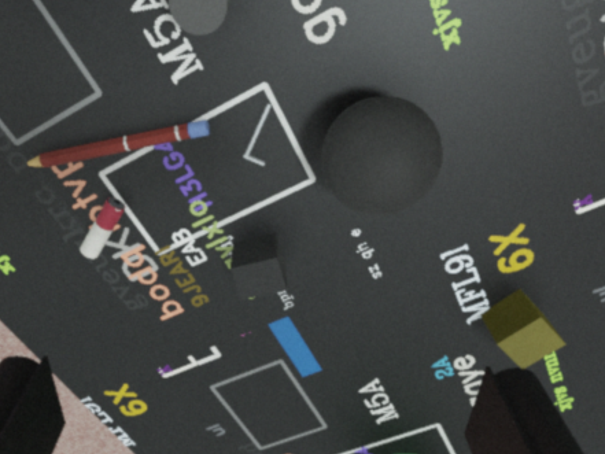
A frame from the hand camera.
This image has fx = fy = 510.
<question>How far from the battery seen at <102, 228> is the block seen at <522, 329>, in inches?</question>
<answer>12.7</answer>
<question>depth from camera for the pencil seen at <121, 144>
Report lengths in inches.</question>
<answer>13.4</answer>
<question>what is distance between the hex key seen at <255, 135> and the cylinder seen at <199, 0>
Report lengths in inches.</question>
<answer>3.7</answer>
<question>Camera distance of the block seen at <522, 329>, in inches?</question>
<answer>15.7</answer>
